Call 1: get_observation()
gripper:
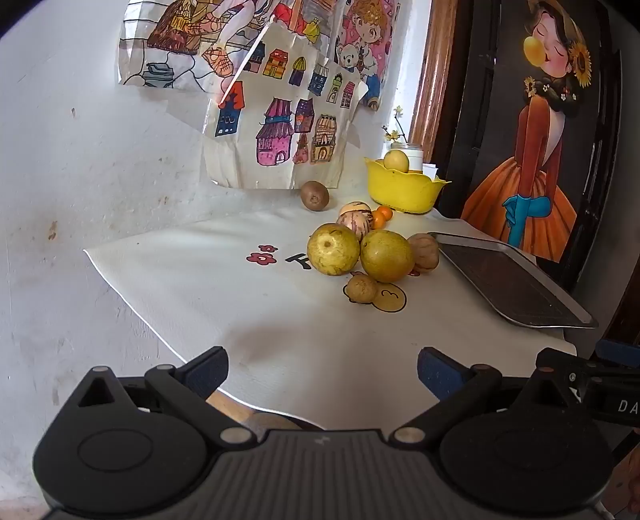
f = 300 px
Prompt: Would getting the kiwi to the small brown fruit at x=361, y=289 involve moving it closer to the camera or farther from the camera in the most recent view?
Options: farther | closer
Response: closer

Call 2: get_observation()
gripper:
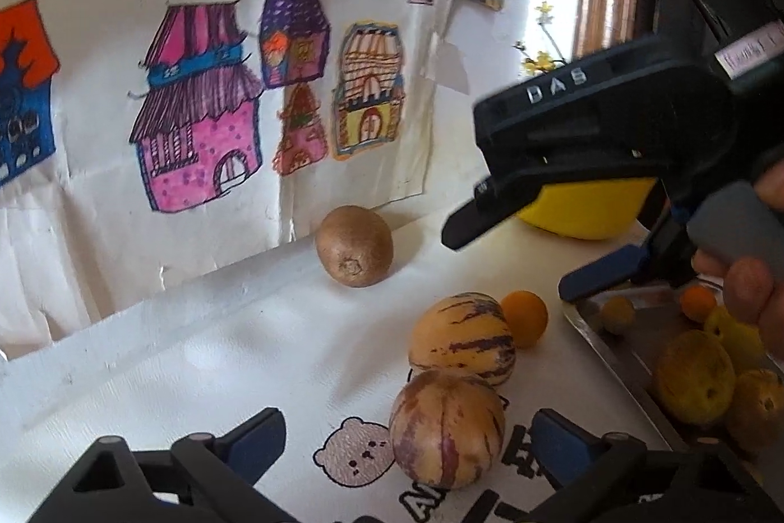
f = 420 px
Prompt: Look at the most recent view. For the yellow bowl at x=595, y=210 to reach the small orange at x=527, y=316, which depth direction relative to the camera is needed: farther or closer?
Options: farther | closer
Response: closer

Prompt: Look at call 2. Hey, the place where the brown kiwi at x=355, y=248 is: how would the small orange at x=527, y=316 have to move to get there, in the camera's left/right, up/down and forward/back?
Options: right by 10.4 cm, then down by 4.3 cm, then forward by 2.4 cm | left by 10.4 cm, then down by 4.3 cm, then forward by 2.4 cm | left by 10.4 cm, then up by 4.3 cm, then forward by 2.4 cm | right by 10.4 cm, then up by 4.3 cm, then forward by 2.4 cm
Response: left by 10.4 cm, then up by 4.3 cm, then forward by 2.4 cm

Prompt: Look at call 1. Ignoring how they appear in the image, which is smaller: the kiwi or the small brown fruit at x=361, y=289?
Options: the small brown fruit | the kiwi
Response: the small brown fruit

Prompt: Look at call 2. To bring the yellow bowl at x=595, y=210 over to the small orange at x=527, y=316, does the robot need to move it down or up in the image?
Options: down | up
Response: down

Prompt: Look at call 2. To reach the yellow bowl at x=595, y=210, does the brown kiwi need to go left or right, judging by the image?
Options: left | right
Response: right

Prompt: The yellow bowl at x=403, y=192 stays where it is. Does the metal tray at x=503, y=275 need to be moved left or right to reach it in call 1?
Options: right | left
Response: left

